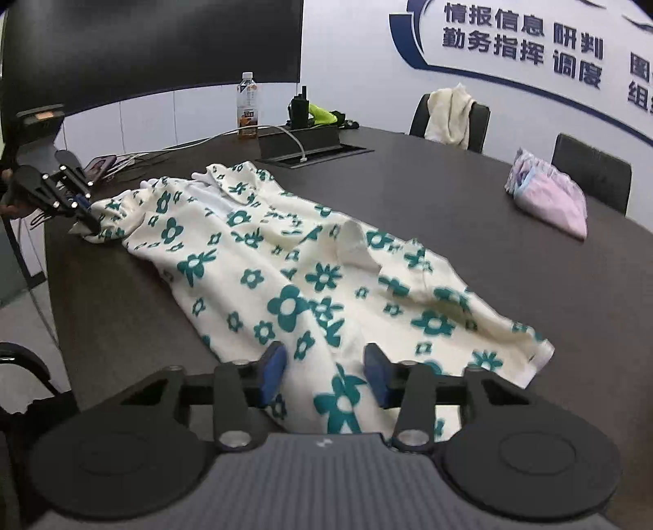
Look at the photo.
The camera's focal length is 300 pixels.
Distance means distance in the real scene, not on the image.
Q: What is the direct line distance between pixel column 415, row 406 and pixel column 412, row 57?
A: approx. 3126 millimetres
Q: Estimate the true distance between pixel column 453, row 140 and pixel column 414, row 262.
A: approx. 1735 millimetres
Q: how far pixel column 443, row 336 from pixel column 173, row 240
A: approx. 251 millimetres
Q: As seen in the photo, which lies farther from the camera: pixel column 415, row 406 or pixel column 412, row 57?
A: pixel column 412, row 57
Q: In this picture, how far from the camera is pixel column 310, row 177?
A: approx. 517 millimetres
